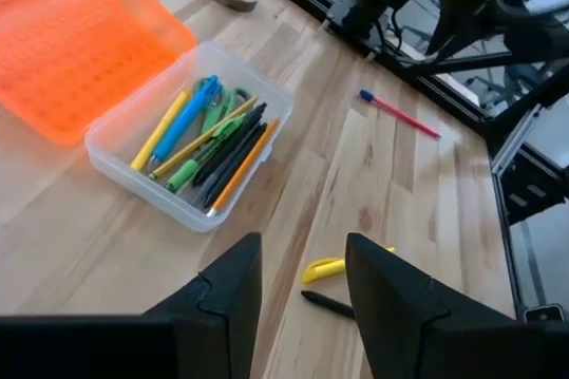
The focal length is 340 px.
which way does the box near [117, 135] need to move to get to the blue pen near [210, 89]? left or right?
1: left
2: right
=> 2
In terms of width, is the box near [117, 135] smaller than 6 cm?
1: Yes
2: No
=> 2
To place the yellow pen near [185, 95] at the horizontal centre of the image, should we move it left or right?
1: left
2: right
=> 2
